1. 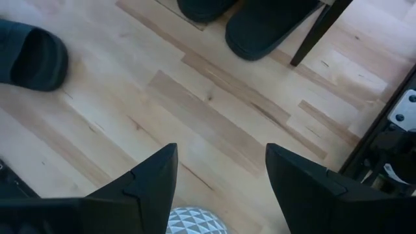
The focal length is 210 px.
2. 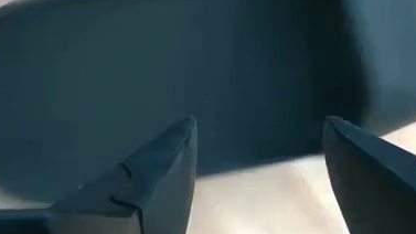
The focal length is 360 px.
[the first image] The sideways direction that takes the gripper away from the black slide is right.
